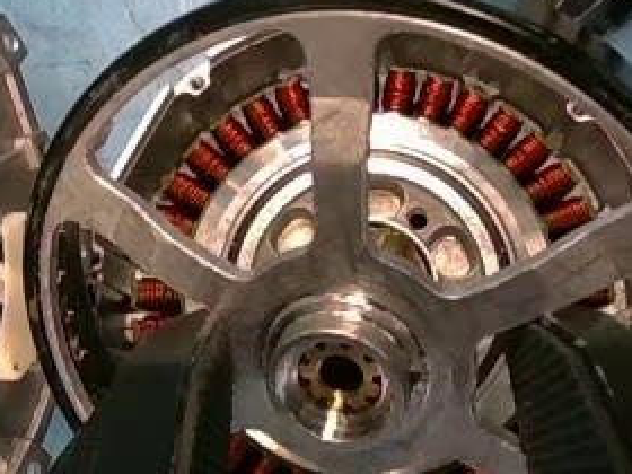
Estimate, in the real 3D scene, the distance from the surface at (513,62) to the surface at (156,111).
2.5 in

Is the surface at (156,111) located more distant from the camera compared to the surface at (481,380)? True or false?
true

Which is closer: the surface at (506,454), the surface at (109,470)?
the surface at (109,470)

